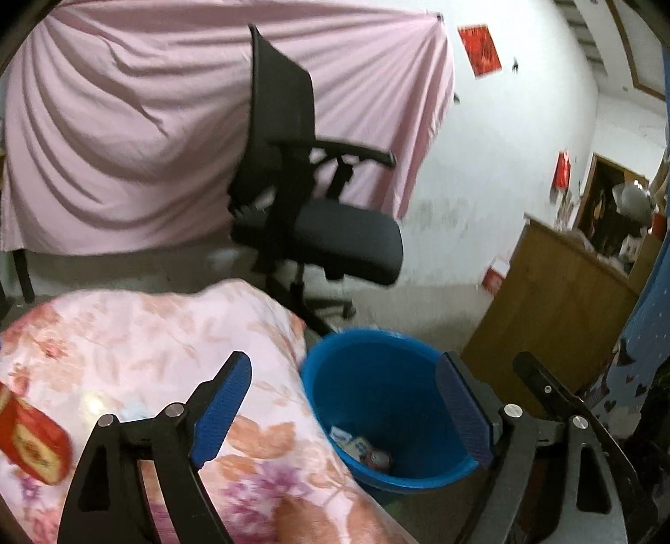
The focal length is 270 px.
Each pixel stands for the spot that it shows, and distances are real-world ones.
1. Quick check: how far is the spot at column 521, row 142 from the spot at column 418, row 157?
Looks like 115.6 centimetres.
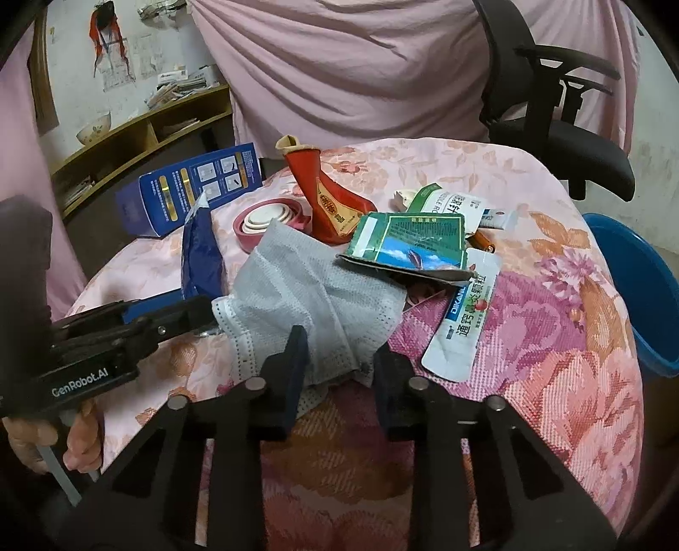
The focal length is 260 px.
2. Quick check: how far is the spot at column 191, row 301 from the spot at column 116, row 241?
Looks like 84.6 centimetres.
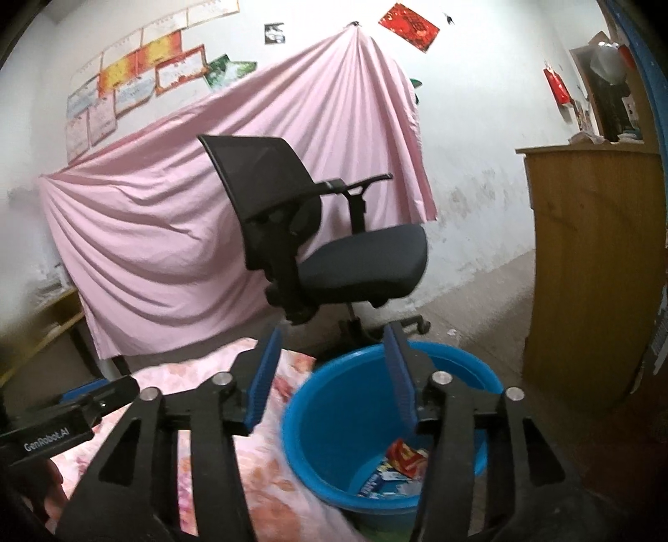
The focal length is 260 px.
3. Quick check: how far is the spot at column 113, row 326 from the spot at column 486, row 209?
Looks like 209.4 centimetres.
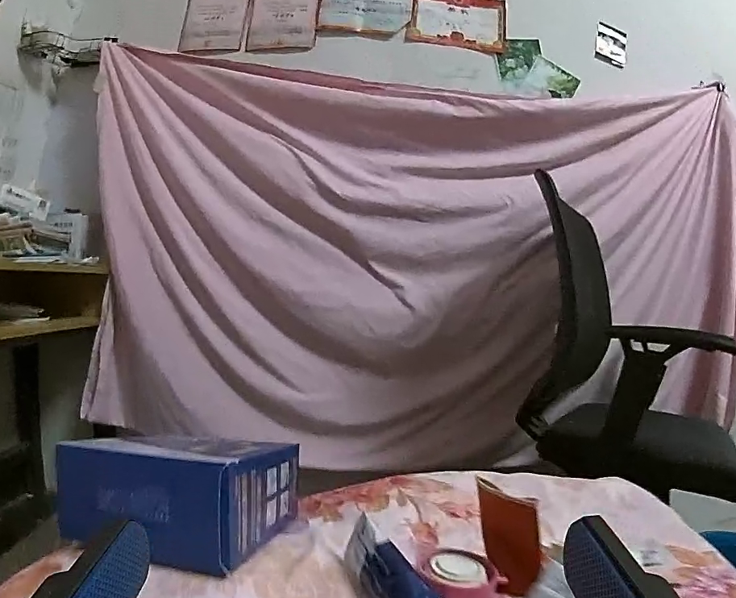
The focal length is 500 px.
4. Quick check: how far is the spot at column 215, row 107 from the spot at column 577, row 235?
Looks like 93.7 centimetres.
